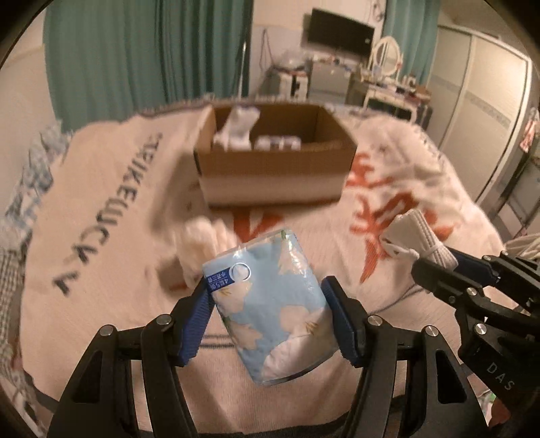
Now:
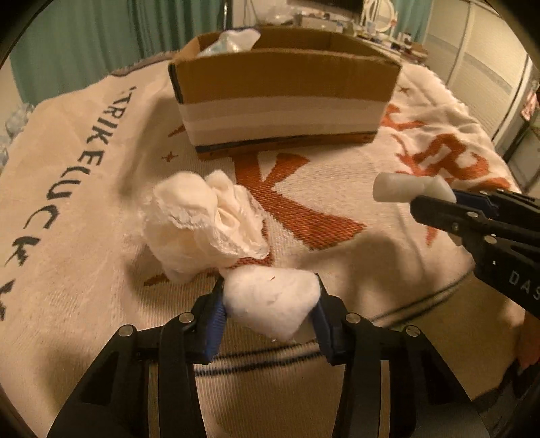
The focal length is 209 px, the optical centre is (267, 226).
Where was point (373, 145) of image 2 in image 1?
[337, 205]
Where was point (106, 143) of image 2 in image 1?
[139, 184]
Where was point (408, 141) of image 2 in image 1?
[372, 199]
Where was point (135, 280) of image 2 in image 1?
[164, 284]
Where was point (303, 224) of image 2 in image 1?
hidden
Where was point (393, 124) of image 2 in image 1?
[365, 183]
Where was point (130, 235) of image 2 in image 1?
[161, 257]
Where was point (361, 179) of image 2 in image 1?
[318, 234]
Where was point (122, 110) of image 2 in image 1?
[151, 156]
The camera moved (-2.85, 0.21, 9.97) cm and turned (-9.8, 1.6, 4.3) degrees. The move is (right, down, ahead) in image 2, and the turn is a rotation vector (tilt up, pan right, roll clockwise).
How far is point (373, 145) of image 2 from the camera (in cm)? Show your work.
In image 1: (337, 205)
Lens distortion: too large to triangulate
Depth: about 21.2 cm
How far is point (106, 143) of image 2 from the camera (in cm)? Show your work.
In image 1: (139, 184)
Lens distortion: too large to triangulate
Depth: about 22.5 cm
